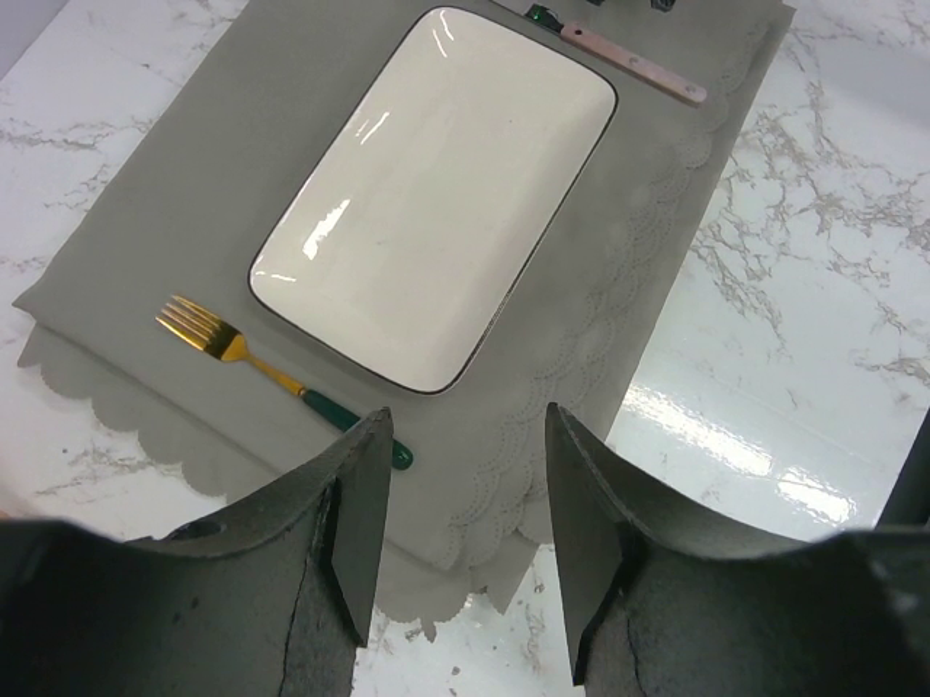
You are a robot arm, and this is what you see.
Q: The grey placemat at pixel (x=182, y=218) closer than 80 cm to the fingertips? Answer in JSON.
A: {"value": true}
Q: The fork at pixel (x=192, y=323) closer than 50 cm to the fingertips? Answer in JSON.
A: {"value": true}
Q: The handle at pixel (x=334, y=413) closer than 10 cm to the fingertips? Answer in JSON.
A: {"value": false}
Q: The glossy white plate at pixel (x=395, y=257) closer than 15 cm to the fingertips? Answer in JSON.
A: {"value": false}
